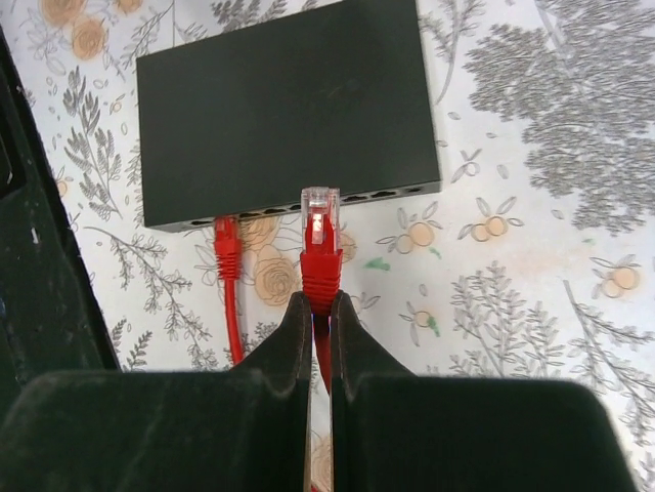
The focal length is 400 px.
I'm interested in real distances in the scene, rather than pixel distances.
| Euclidean distance the spot at pixel (123, 478) to the spot at pixel (242, 21) | 267 mm |
| the spot at pixel (344, 69) camera distance | 198 mm |
| viewer distance to the spot at pixel (352, 141) | 194 mm |
| nearer to lens (the spot at pixel (51, 420) / the spot at pixel (242, 21)) | the spot at pixel (51, 420) |
| line length the spot at pixel (51, 420) to the spot at pixel (85, 208) | 269 mm |
| camera distance difference the spot at pixel (85, 208) vs the spot at pixel (123, 478) | 231 mm |
| distance from camera to the spot at pixel (263, 221) | 229 mm |
| real distance the spot at pixel (344, 69) to the spot at pixel (352, 141) | 38 mm |
